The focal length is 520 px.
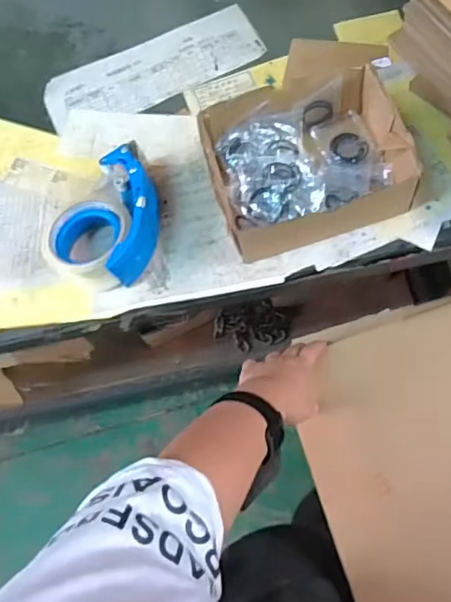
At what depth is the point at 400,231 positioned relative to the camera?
1.824 ft

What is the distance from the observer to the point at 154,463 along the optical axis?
0.355 meters

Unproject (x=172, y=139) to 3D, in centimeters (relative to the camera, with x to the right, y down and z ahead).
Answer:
(-6.7, -20.7, 65.2)

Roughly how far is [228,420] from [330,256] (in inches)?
8.60

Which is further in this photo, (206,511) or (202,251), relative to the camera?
(202,251)

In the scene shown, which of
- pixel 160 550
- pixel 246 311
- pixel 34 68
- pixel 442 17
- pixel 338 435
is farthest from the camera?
pixel 246 311

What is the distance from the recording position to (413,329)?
64.2 centimetres

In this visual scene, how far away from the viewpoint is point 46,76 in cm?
68.8

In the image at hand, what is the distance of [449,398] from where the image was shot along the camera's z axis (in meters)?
0.622

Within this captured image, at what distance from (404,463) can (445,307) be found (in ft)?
0.643

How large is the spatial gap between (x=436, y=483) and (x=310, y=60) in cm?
54.5

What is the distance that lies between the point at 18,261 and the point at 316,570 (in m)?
0.489

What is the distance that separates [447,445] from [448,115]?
389 mm

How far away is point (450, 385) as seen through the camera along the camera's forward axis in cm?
62.4

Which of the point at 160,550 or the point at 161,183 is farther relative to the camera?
the point at 161,183

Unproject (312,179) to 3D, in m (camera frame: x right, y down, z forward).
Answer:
(0.100, -0.140, 0.573)

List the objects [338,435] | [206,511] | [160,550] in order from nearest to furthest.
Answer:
[160,550] → [206,511] → [338,435]

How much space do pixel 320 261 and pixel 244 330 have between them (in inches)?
16.54

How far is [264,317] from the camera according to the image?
97.3cm

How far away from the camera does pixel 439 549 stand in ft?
1.918

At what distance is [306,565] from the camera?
0.639 meters

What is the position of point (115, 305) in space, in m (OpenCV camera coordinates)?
(-0.117, 0.002, 0.585)

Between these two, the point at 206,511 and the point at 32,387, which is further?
the point at 32,387
